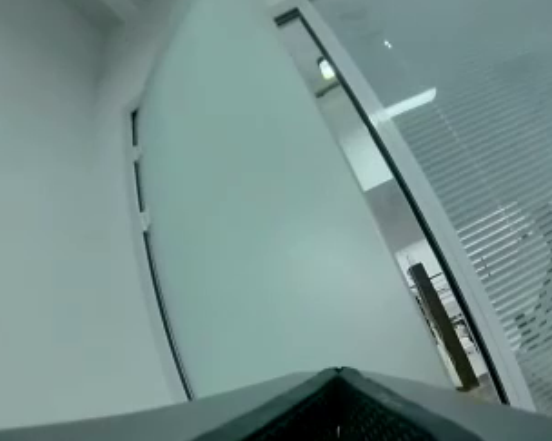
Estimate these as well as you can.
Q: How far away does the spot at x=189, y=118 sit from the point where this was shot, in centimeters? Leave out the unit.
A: 110.4
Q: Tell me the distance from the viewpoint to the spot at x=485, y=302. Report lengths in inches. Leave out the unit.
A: 20.6
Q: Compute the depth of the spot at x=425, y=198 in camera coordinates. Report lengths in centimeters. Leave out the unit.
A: 64.3
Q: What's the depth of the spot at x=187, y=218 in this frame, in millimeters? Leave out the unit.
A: 989
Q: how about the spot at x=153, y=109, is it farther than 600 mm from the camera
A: Yep
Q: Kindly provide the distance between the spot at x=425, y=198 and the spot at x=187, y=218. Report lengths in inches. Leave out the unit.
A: 30.8
